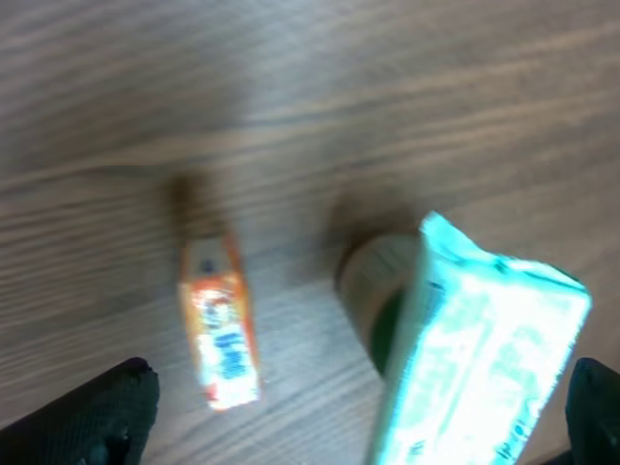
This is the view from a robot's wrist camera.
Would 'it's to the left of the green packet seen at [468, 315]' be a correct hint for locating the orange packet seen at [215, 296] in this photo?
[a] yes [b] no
a
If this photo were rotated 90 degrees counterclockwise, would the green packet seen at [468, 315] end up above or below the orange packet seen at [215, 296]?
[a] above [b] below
a
